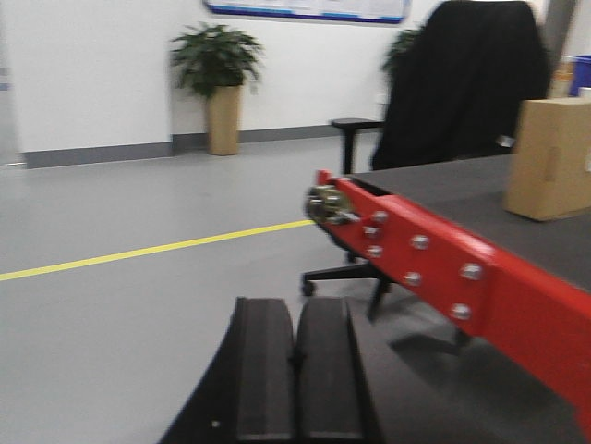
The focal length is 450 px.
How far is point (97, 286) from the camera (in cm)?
182.1
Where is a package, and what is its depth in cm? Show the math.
Location: (553, 157)
Endpoints: (547, 99), (547, 220)
Apparent span = 220 - 99 = 121 px
True span ≈ 18.9 cm
Depth = focal length * true span / apparent span = 450 * 18.9 / 121 = 70.3 cm
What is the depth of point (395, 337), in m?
1.619
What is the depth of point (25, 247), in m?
2.091
